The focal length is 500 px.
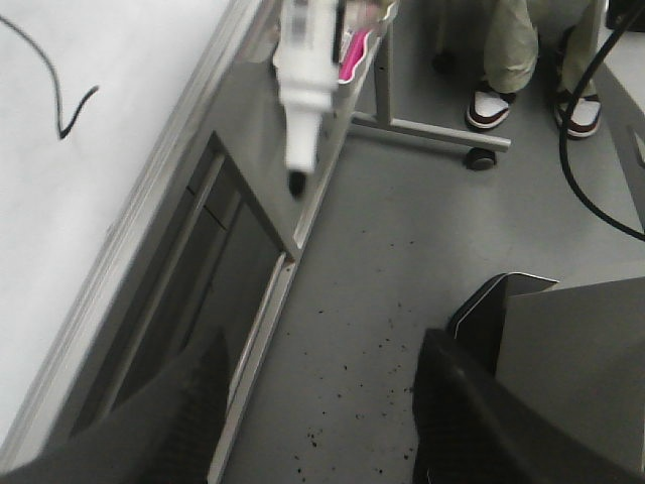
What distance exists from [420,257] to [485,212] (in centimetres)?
18.2

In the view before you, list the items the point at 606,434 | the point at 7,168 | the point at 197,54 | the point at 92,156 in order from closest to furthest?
the point at 7,168, the point at 92,156, the point at 197,54, the point at 606,434

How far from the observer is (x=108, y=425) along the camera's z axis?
7.3 centimetres

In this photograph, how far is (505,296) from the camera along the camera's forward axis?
0.93 metres

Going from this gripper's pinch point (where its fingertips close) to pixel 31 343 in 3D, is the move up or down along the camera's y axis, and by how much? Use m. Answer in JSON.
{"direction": "down", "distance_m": 0.028}

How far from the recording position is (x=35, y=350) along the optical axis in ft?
0.83

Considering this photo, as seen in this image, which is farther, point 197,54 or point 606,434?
point 606,434

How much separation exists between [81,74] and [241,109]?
0.19m

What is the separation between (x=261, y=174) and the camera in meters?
0.52

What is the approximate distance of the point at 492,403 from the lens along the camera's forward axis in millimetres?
81

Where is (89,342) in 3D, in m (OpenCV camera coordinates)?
(-0.124, 0.064, 0.266)

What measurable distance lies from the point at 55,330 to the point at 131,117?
123 mm

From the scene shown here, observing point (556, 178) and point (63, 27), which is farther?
point (556, 178)

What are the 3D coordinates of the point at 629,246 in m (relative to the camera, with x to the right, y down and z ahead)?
(0.648, 0.052, 1.061)

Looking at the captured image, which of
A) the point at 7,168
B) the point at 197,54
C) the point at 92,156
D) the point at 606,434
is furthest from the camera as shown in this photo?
the point at 606,434

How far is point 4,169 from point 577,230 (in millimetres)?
1101

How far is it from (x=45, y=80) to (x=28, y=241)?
0.08 metres

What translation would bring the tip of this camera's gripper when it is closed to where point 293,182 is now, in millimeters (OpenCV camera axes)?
(-7, -43, 8)

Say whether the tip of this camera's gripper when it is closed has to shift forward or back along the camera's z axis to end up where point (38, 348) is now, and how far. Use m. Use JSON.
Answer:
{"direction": "forward", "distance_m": 0.139}

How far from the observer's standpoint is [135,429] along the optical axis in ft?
0.23

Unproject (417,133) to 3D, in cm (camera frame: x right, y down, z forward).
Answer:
(22.4, -20.8, 117.5)

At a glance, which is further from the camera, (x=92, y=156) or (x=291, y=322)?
(x=291, y=322)

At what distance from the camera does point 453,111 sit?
1238 mm

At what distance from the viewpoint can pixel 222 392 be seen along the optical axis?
4.15 inches

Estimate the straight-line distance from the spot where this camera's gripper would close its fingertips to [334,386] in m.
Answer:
0.96

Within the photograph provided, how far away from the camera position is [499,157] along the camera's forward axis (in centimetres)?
117.8

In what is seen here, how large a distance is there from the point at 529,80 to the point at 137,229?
1.07 metres
